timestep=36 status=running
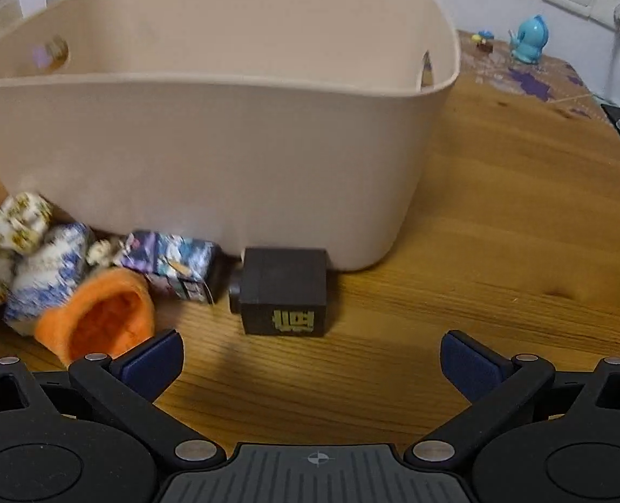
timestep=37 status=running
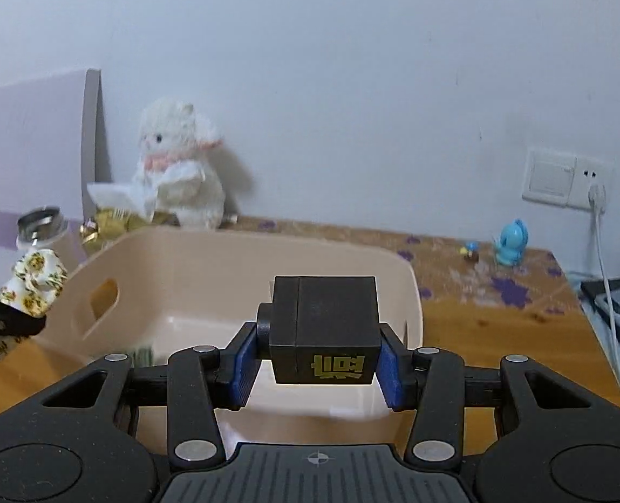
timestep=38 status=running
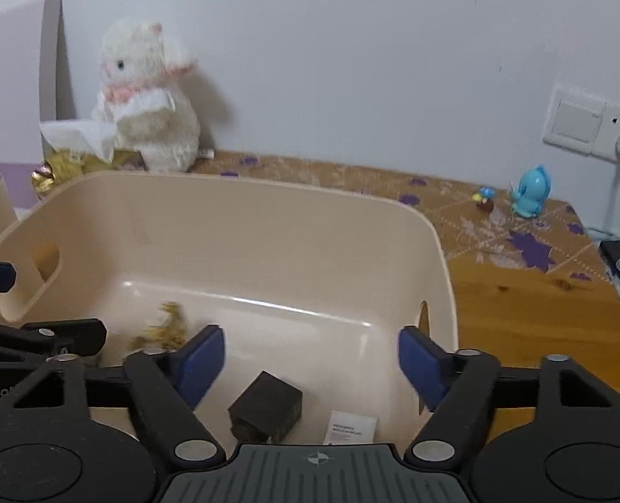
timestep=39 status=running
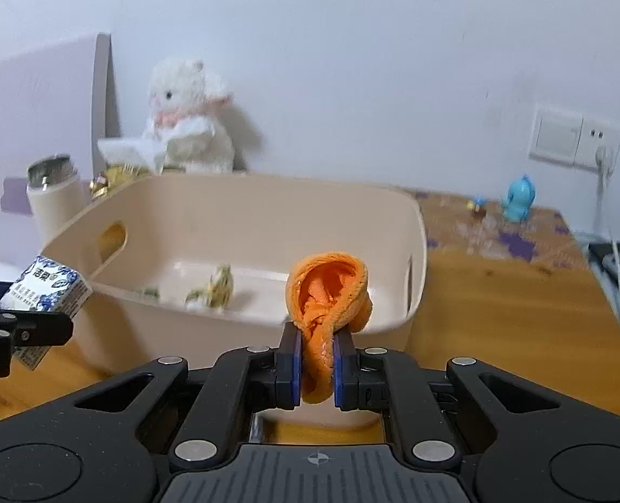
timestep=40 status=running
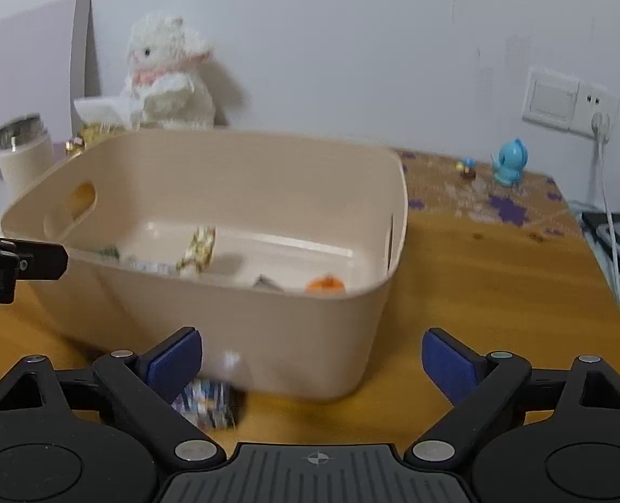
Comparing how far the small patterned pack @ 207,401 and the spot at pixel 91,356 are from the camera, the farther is the spot at pixel 91,356.
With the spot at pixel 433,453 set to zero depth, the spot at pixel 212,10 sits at 50.7 centimeters.
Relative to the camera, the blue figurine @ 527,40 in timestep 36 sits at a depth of 43.1 centimeters.
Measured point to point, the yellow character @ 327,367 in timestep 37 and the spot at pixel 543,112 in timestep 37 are 60.1 centimeters apart.
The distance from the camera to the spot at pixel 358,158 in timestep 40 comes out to 34.9 centimeters.
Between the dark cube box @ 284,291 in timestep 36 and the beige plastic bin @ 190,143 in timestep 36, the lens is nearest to the beige plastic bin.
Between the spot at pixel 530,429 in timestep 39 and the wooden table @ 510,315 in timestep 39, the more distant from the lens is the wooden table @ 510,315 in timestep 39.
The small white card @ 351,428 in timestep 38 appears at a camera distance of 24.6 centimeters.
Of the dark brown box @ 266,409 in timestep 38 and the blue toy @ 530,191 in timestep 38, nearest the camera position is the dark brown box.
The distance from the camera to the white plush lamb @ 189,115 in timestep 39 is 58.9 centimeters.
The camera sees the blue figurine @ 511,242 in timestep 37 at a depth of 55.9 centimeters.
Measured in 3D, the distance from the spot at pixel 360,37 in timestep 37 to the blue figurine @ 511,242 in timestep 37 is 38.9 centimeters.
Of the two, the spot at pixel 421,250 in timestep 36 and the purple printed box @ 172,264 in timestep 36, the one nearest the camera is the purple printed box @ 172,264 in timestep 36.
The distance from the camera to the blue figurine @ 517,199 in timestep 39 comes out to 55.5 centimeters.
